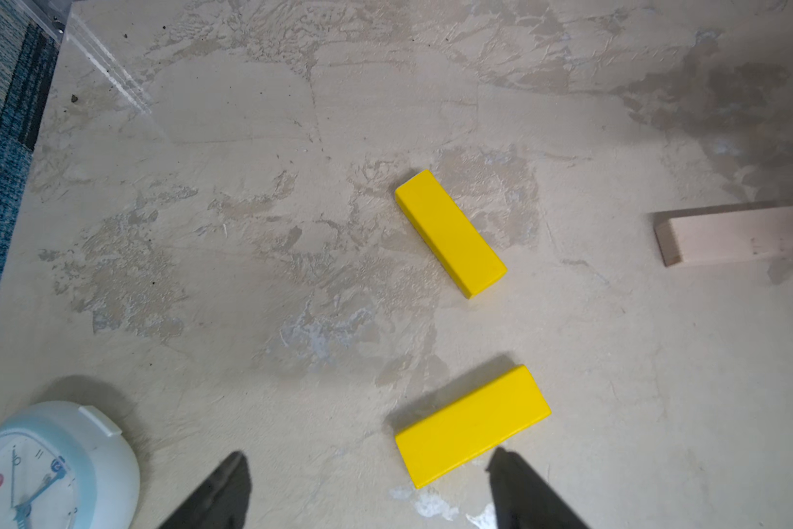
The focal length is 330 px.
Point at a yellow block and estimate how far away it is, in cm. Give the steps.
Location: (506, 405)
Edge pixels: (405, 462), (538, 389)
Span in pixels = √((538 − 405)² + (462 − 389)²) = 152 px
Physical span ≈ 9.0 cm
Distance = focal length × physical span / span in pixels = 330 × 9.0 / 152 = 19.5 cm
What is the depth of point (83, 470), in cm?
18.5
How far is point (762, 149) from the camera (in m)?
0.241
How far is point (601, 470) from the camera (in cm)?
19.6
